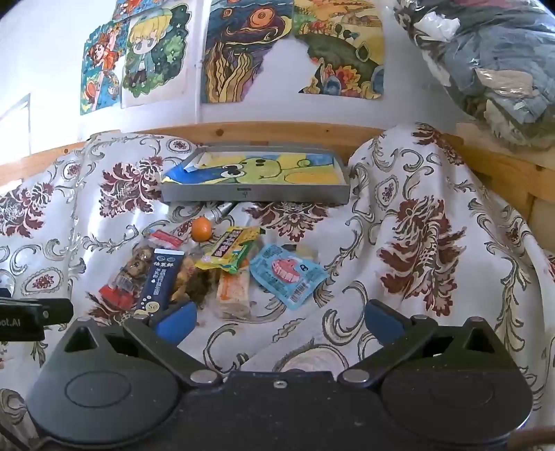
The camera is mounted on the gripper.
the floral cloth at [416, 215]/the spot at [471, 380] closer to camera: The spot at [471, 380].
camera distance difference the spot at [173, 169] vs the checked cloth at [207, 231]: Not in view.
